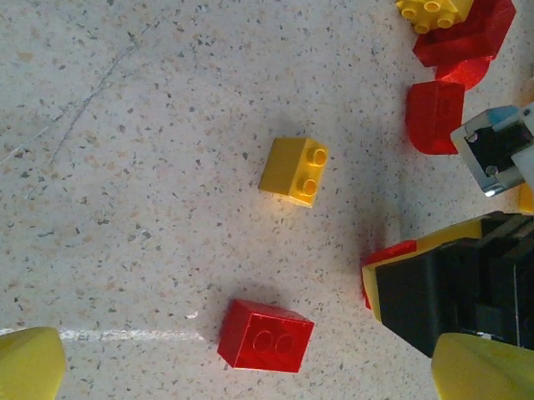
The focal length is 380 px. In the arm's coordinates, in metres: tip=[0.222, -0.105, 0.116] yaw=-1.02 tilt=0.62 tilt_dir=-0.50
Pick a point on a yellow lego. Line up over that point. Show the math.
Yellow lego: pixel (297, 160)
Going straight down, the gripper lands at: (132, 250)
Offset right in the picture ≈ 0.078 m
Offset up in the picture ≈ 0.043 m
Picture right, in the arm's axes = (cos(yaw), sin(yaw)) = (cos(-1.02), sin(-1.02)) = (0.523, -0.852)
Picture up, in the arm's axes = (-sin(yaw), cos(yaw)) = (0.852, 0.523)
Move = offset right × picture right + offset up × picture up = 0.078 × (0.523, -0.852) + 0.043 × (0.852, 0.523) = (0.077, -0.044) m
Target = tip + move = (0.222, -0.105) + (0.077, -0.044) = (0.299, -0.149) m
Length of the move = √(0.077² + (-0.044)²) = 0.089 m
Lined up before the move (within 0.02 m)? 0.089 ≥ 0.02, so no
